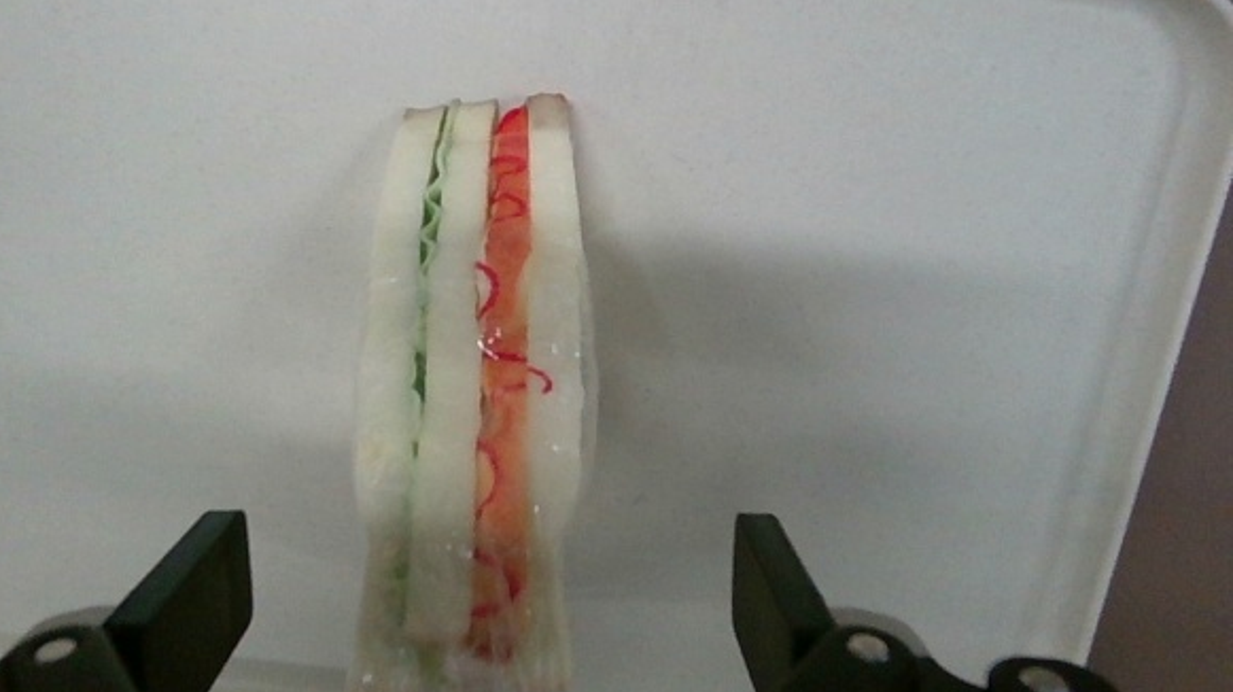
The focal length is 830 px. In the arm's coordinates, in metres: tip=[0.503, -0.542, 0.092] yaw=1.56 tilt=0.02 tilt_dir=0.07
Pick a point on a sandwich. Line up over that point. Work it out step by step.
Sandwich: at (480, 334)
Going straight down, the gripper lands at: (498, 525)
Gap right in the image ≈ -0.004 m
Gap up in the image ≈ 0.032 m
Image right, in the arm's axes = (cos(yaw), sin(yaw)) = (cos(1.56), sin(1.56)) = (0.011, 1.000)
Image up, in the arm's axes = (-sin(yaw), cos(yaw)) = (-1.000, 0.011)
Move = gap right × image right + gap up × image up = -0.004 × (0.011, 1.000) + 0.032 × (-1.000, 0.011) = (-0.032, -0.004) m
Goal = tip + move = (0.503, -0.542) + (-0.032, -0.004) = (0.471, -0.546) m
Length of the move = √((-0.032)² + (-0.004)²) = 0.032 m
Lined up before moving (within 0.02 m)? 0.032 ≥ 0.02, so no
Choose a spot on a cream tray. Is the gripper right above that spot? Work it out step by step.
Cream tray: at (896, 211)
Going straight down, the gripper lands at: (498, 525)
Gap right in the image ≈ 0.111 m
Gap up in the image ≈ 0.051 m
Image right, in the arm's axes = (cos(yaw), sin(yaw)) = (cos(1.56), sin(1.56)) = (0.011, 1.000)
Image up, in the arm's axes = (-sin(yaw), cos(yaw)) = (-1.000, 0.011)
Move = gap right × image right + gap up × image up = 0.111 × (0.011, 1.000) + 0.051 × (-1.000, 0.011) = (-0.050, 0.112) m
Goal = tip + move = (0.503, -0.542) + (-0.050, 0.112) = (0.453, -0.430) m
Length of the move = √((-0.050)² + 0.112²) = 0.123 m
Lined up (within 0.02 m)? 0.123 ≥ 0.02, so no
